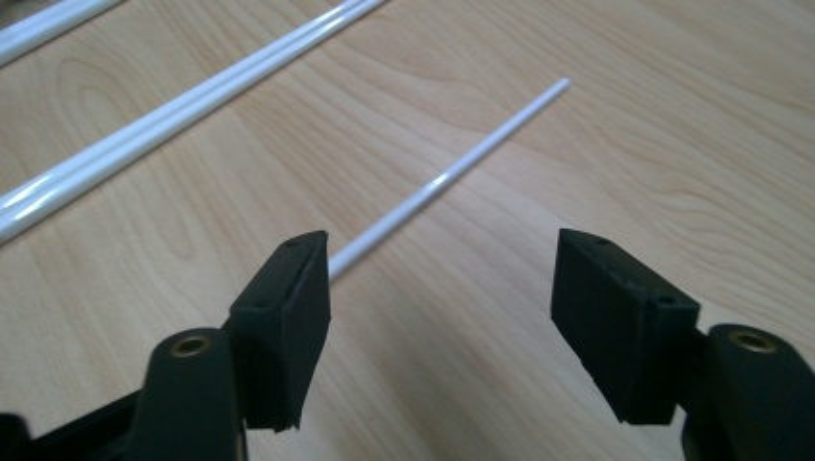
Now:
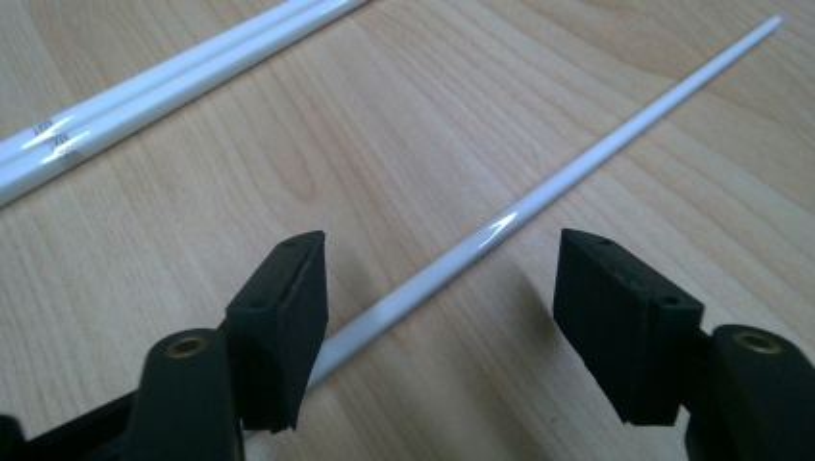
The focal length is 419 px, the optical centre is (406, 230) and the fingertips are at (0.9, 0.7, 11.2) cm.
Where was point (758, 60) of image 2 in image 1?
[554, 113]
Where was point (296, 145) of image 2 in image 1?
[179, 214]
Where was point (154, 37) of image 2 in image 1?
[68, 135]
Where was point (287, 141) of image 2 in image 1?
[172, 212]
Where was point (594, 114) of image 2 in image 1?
[420, 168]
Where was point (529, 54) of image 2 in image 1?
[370, 124]
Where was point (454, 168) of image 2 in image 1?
[304, 222]
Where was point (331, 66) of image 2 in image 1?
[211, 147]
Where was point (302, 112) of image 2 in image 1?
[185, 187]
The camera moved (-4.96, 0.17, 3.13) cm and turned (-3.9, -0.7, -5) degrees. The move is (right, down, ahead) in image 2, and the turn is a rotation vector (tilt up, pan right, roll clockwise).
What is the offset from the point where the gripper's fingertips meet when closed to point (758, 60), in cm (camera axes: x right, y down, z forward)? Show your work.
In image 1: (554, 113)
Lens distortion: small
With the camera's turn undone = (554, 113) rotated by (3.9, 0.7, 5) degrees = (574, 95)
Disparity in x = 574 - 758 = -184 px
Pixels from centre = 574 - 406 = 168 px
Depth = (focal length · move right - pixels from centre · move ahead) / disparity = (419 · (-4.96) - 168 · 3.13) / (-184) = (-2078.24 - 525.84) / (-184) = -2604.08 / (-184) = 14.2 cm
Right of the camera = (x - centre x) · depth / focal length = (758 - 406) · 14.2 / 419 = 11.9 cm
Down from the camera = (y - centre y) · depth / focal length = (60 - 230) · 14.2 / 419 = -5.8 cm
Offset = (right, down, depth) - fingertips = (11.9, -5.8, 14.2) - (0.9, 0.7, 11.2) = (11.0, -6.5, 3.0) cm
Between the fingers? no
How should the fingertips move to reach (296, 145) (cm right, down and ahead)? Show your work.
In image 1: (179, 214)
Lens distortion: small
With the camera's turn undone = (179, 214) rotated by (3.9, 0.7, 5) degrees = (188, 166)
Disparity in x = 188 - 296 = -108 px
Pixels from centre = 188 - 406 = -218 px
Depth = (focal length · move right - pixels from centre · move ahead) / disparity = (419 · (-4.96) - (-218) · 3.13) / (-108) = (-2078.24 - (-682.34)) / (-108) = -1395.9 / (-108) = 12.9 cm
Right of the camera = (x - centre x) · depth / focal length = (296 - 406) · 12.9 / 419 = -3.4 cm
Down from the camera = (y - centre y) · depth / focal length = (145 - 230) · 12.9 / 419 = -2.6 cm
Offset = (right, down, depth) - fingertips = (-3.4, -2.6, 12.9) - (0.9, 0.7, 11.2) = (-4.3, -3.3, 1.7) cm
Between the fingers? no
